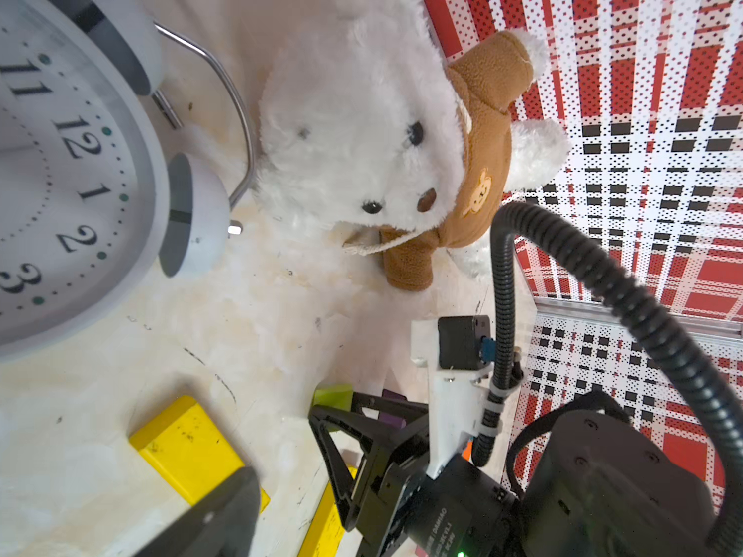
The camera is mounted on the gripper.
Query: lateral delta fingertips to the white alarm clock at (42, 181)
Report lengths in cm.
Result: left: 11.5 centimetres
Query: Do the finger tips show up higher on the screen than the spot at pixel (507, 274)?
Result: no
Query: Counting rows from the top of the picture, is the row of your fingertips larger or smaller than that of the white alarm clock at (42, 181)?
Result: larger
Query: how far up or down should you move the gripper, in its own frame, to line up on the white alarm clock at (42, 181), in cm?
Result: up: 7.1 centimetres
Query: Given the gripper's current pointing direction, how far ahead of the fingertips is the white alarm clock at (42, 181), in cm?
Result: about 4.3 centimetres
